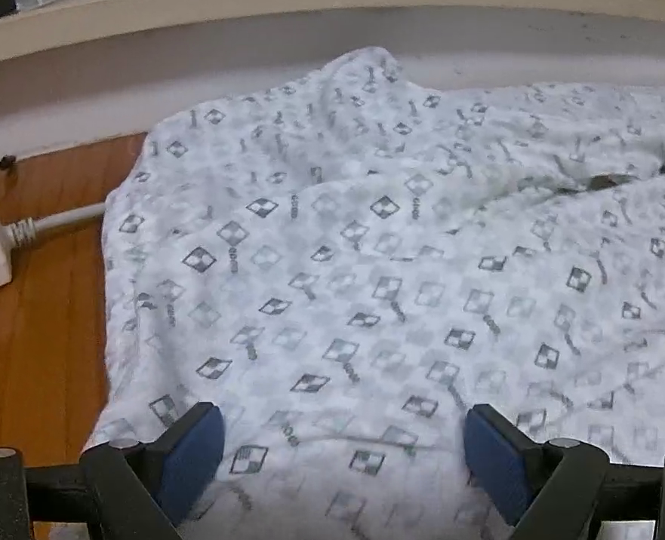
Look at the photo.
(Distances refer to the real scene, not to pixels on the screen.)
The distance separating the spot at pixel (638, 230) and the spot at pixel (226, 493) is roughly 21.8 cm.
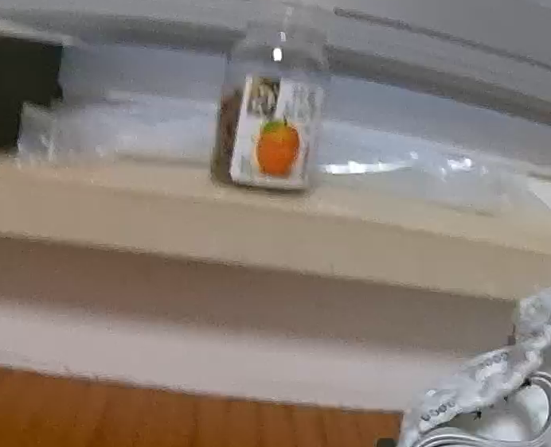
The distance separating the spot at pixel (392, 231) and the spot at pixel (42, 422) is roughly 18.1 cm.
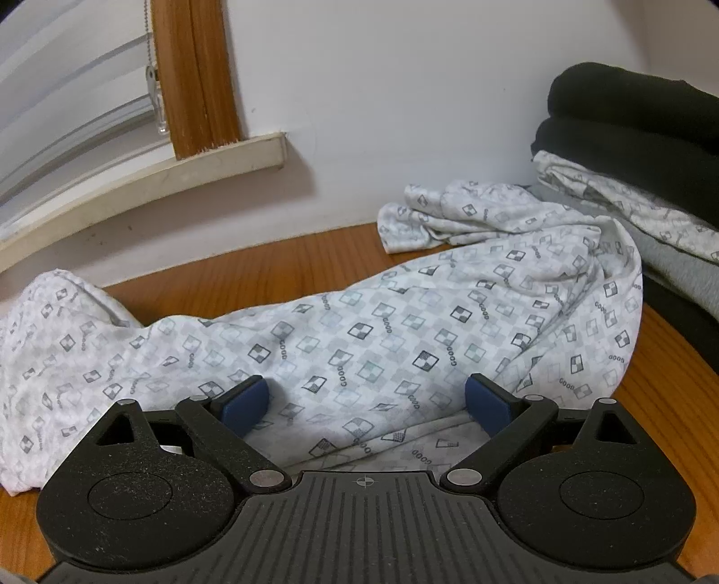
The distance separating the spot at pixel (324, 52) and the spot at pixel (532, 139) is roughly 25.5 cm.
